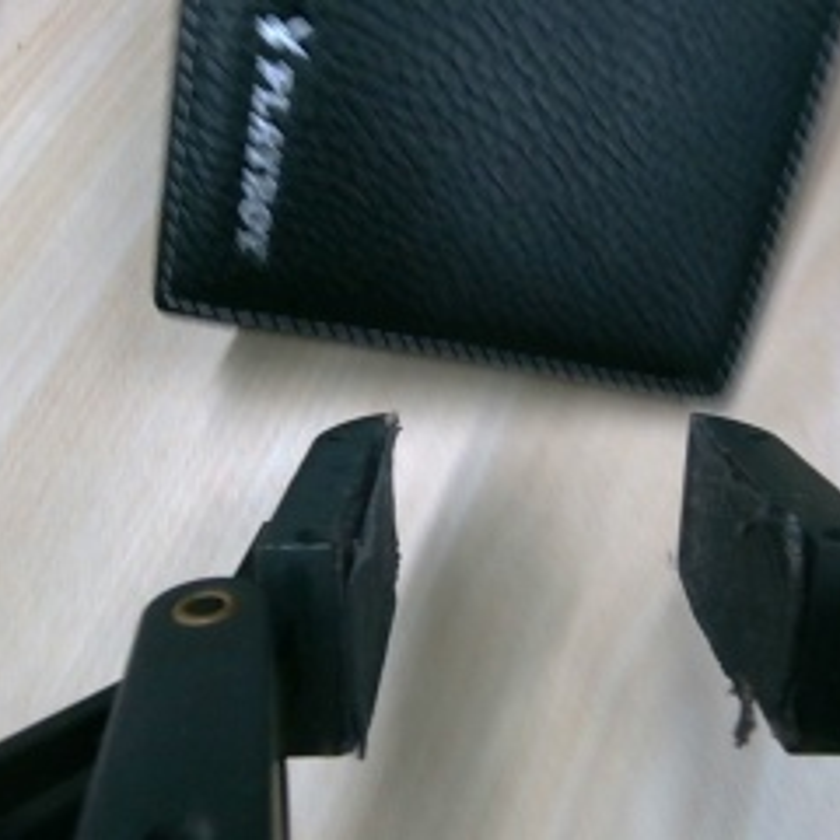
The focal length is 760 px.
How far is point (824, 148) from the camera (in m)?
0.162
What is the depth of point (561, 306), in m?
0.132
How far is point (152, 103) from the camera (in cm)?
15.9
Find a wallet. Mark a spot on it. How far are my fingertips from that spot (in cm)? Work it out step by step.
Where the fingertips would meet: at (544, 470), depth ~ 11.4 cm
Wallet: at (481, 176), depth ~ 12.5 cm
Forward = object depth - fingertip depth = 12.5 - 11.4 = 1.1 cm
Right of the fingertips ~ -0.9 cm
Down from the fingertips ~ -4.8 cm
Total distance = sqrt(forward**2 + right**2 + down**2) = sqrt(1.1**2 + (-0.9)**2 + (-4.8)**2) = 5.0 cm
